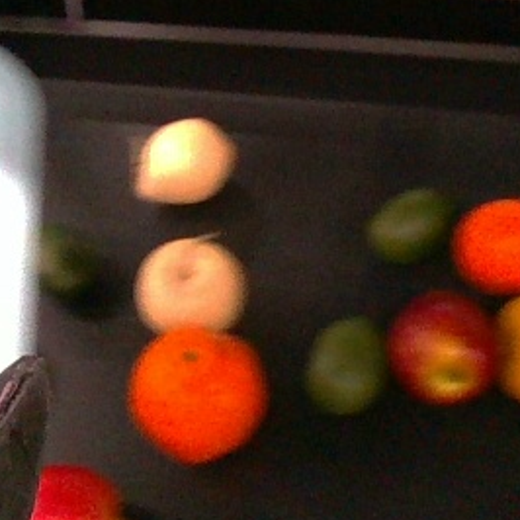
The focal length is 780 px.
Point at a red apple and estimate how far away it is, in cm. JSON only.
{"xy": [440, 341], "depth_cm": 58.4}
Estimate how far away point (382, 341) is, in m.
0.657
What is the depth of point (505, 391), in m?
0.617
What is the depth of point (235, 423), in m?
0.561
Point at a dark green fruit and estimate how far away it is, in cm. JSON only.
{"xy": [411, 227], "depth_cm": 68.6}
